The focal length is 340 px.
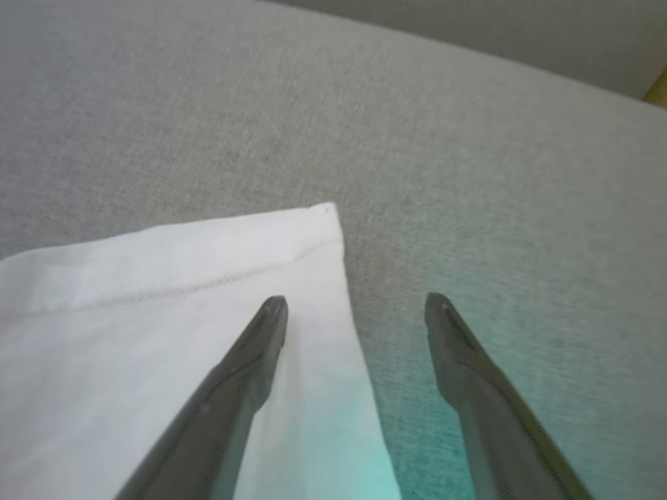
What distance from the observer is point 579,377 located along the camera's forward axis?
110 mm

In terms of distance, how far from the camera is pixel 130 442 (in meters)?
0.095

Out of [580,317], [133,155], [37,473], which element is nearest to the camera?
[37,473]

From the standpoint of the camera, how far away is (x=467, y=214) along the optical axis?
0.433 ft

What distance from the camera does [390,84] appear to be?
159 mm

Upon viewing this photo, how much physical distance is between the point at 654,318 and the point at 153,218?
7.45 inches

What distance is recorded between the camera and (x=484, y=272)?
123 millimetres

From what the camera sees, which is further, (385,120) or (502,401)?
(385,120)

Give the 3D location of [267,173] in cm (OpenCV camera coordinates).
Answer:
(-2.5, -2.9, 13.7)

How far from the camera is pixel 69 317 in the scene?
0.110 meters

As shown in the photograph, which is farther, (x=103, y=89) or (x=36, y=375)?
(x=103, y=89)

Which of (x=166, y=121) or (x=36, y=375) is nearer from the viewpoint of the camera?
(x=36, y=375)

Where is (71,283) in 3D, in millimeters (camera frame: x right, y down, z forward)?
(-87, 11, 115)

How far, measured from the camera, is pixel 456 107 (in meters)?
0.154

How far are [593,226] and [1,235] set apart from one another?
0.223 meters

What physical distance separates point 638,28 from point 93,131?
396 mm

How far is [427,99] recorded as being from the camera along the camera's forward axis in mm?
156

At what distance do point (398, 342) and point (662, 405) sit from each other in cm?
9.7

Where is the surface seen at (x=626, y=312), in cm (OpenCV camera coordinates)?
(10.9, 2.3, 11.9)

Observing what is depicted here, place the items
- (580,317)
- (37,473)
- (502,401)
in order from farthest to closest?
1. (580,317)
2. (37,473)
3. (502,401)

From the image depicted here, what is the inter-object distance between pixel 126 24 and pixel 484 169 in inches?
7.07

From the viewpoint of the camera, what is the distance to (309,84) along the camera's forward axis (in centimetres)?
15.7

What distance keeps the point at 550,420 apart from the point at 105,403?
141 millimetres
